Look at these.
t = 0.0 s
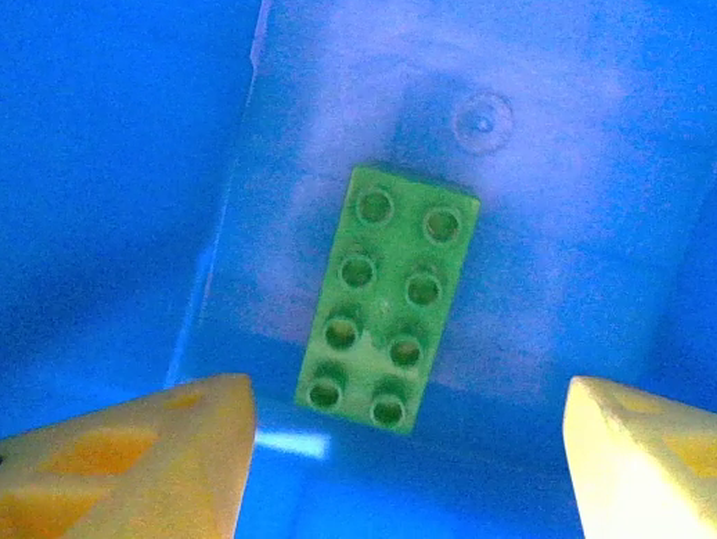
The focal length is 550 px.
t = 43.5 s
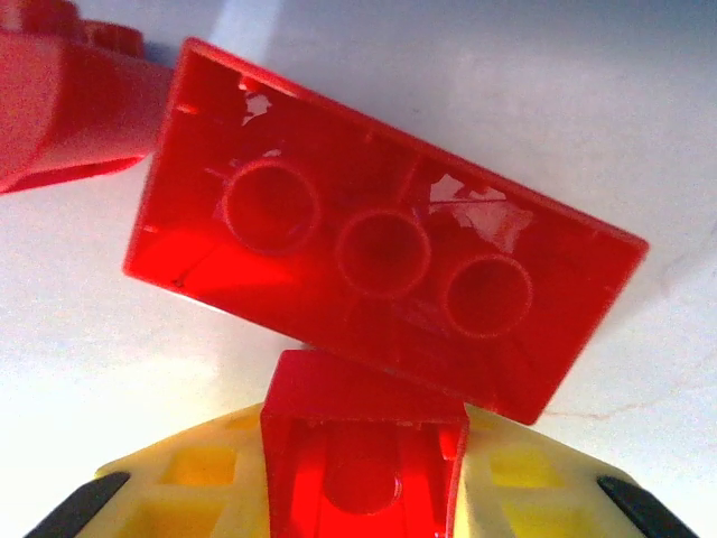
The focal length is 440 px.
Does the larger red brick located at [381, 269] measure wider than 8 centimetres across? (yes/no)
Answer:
no
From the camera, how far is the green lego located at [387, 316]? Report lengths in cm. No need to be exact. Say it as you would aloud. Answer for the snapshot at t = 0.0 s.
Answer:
thirteen centimetres
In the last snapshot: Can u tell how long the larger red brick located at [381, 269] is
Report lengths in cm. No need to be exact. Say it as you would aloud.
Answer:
seven centimetres
